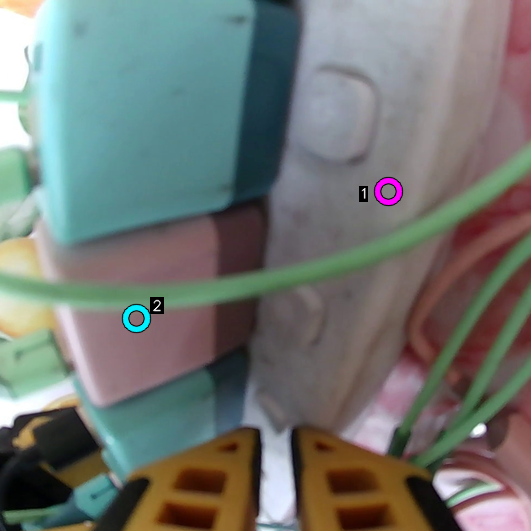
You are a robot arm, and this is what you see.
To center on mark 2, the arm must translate left.
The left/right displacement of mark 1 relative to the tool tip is 0.014 m right.
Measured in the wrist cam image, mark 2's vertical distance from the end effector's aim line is 0.048 m up.
